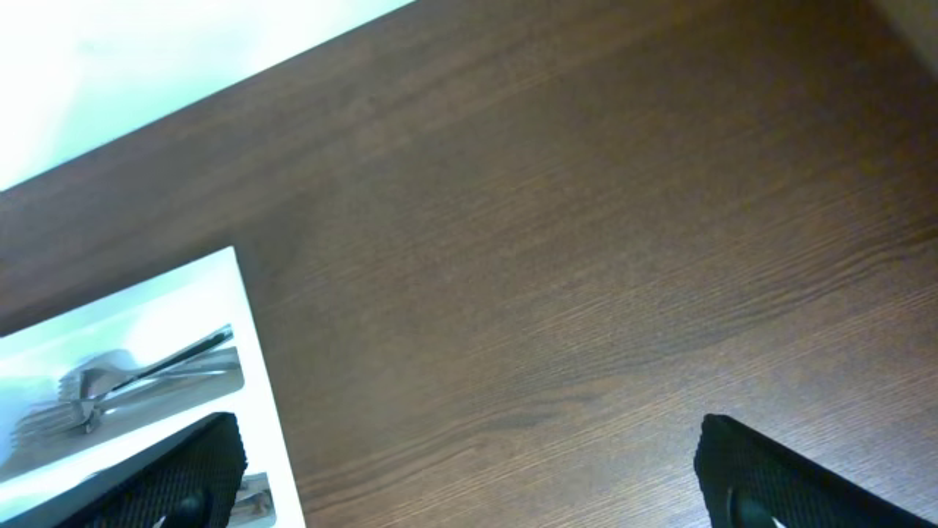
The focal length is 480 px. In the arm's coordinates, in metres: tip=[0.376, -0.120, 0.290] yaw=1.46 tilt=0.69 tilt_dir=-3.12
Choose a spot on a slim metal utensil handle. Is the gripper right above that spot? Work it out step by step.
Slim metal utensil handle: at (194, 346)
Spot straight below the gripper: (507, 400)
Error right in the image ≈ -0.274 m
Error up in the image ≈ 0.043 m
Image right, in the arm's axes = (cos(yaw), sin(yaw)) = (cos(1.46), sin(1.46)) = (0.111, 0.994)
Image up, in the arm's axes = (-sin(yaw), cos(yaw)) = (-0.994, 0.111)
Move = error right * image right + error up * image up = -0.274 * (0.111, 0.994) + 0.043 * (-0.994, 0.111) = (-0.073, -0.268) m
Target = tip + move = (0.376, -0.120) + (-0.073, -0.268) = (0.303, -0.388) m
Distance to move = sqrt((-0.073)^2 + (-0.268)^2) = 0.278 m
Lined up (within 0.02 m)? 0.278 >= 0.02, so no
